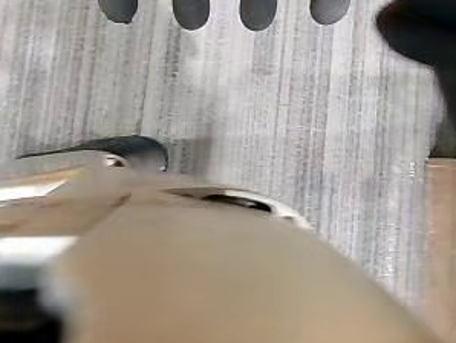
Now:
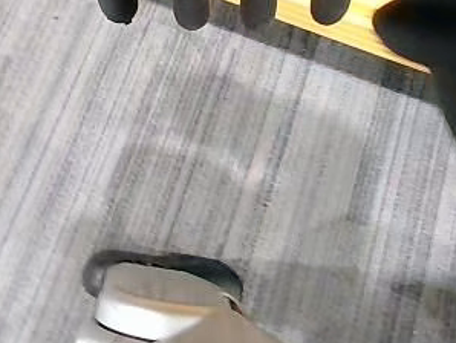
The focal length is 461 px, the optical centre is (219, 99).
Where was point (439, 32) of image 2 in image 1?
on the gripper
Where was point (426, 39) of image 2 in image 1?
on the gripper
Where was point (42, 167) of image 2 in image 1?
out of view
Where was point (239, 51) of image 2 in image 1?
out of view
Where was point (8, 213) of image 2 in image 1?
out of view
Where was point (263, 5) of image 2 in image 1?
on the gripper
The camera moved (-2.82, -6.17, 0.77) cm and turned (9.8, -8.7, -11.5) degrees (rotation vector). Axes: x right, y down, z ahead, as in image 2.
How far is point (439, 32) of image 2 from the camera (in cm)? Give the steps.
Same point in image 1: it moves with the camera, so can't triangulate
Depth by eye ≈ 5.7 cm
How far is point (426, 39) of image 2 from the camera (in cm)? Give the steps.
Same point in image 1: it moves with the camera, so can't triangulate
Depth by eye ≈ 5.9 cm
